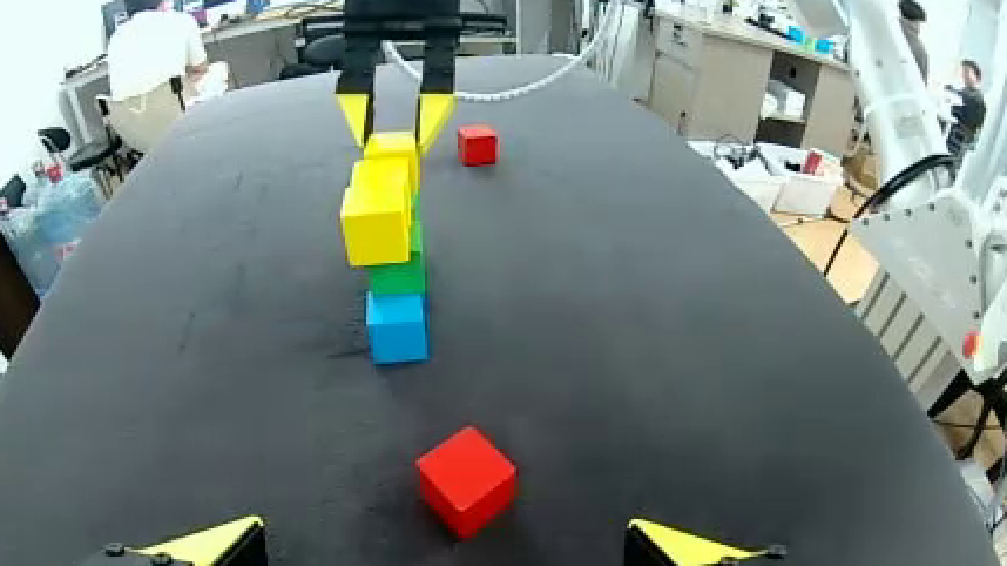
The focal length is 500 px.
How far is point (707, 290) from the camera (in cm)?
31.4
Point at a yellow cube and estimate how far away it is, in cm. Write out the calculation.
Pixel: (376, 200)
Edges: (341, 213), (409, 213)
Apparent size = 409 - 341 = 68 px
True size ~ 3.2 cm
Distance = focal length * true size / apparent size = 500 * 3.2 / 68 = 23.5 cm
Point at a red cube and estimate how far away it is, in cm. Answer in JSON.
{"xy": [470, 482], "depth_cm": 19.2}
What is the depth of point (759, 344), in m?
0.275
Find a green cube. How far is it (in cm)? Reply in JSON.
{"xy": [402, 278], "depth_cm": 26.4}
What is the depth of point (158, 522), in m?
0.207
